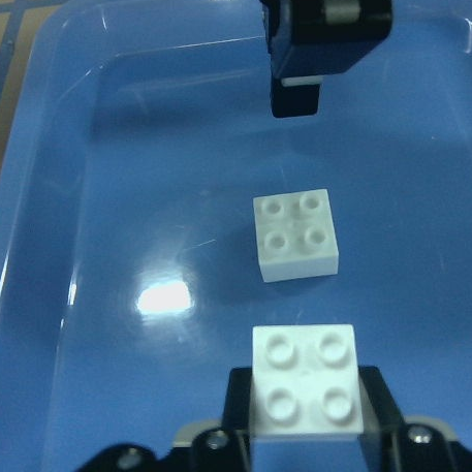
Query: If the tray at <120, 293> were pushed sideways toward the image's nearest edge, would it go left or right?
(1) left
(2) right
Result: (1)
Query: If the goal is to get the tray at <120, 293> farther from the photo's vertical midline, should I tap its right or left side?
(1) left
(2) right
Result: (2)
